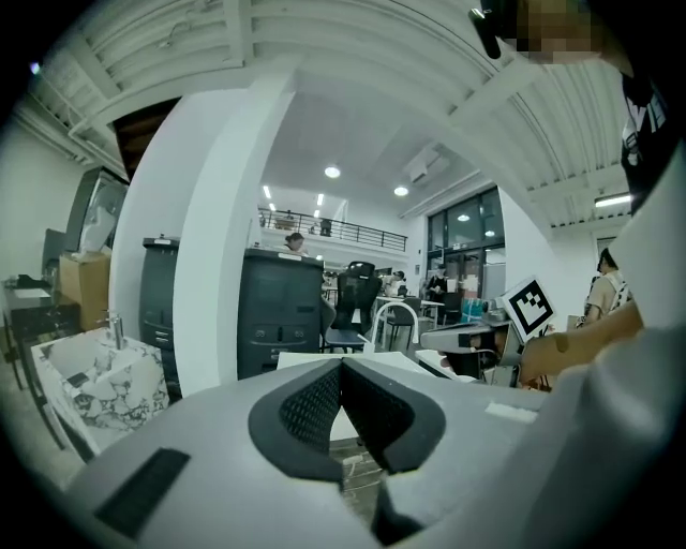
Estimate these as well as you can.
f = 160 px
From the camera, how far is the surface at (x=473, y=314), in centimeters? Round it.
about 325 cm
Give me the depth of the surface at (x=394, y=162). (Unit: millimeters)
about 4743 mm
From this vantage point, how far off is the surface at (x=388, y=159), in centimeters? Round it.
about 465 cm
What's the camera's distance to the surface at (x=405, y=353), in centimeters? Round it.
about 216 cm
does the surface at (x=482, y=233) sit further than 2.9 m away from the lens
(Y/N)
Y
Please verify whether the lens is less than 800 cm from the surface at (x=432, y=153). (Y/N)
Y
